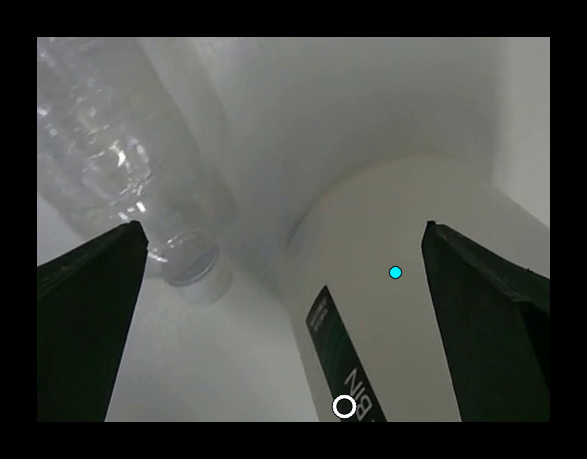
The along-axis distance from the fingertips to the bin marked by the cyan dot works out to 0.029 meters.
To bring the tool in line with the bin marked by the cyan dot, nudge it right.
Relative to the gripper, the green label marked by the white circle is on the right.
